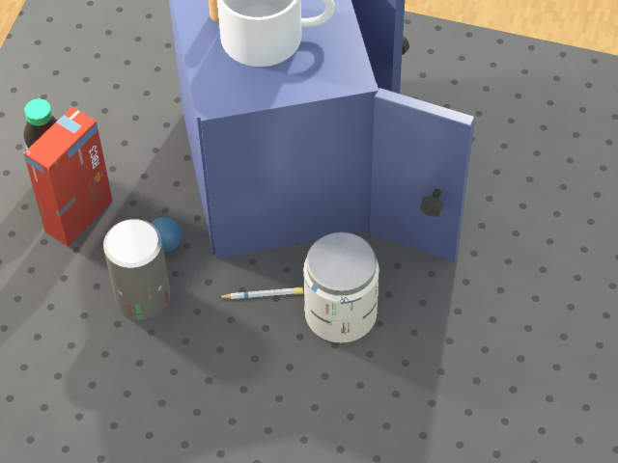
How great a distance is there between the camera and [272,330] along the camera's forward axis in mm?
1850

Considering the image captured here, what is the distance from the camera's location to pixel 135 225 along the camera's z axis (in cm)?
178.8

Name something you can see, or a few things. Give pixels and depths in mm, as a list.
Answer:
- box (69,176): 1833 mm
- pencil (264,293): 1870 mm

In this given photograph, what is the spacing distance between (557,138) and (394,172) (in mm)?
306

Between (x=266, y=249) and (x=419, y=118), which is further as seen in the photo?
(x=266, y=249)

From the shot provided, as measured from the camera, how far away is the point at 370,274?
1.752m

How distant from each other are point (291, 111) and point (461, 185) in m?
0.217

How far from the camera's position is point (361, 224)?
6.269 ft

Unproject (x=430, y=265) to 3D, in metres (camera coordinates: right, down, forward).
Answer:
(0.147, 0.041, 1.898)

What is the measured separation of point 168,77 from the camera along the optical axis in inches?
81.37

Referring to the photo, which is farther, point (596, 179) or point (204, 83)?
point (596, 179)

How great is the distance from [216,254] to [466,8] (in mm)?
1483

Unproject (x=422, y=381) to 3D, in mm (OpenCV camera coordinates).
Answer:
(131, 173, 1809)

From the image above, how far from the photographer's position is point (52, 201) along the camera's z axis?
6.052ft

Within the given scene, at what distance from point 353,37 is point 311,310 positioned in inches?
12.46

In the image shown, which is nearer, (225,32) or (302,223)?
(225,32)

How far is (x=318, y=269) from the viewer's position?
1757mm

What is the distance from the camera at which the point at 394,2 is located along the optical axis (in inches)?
70.52
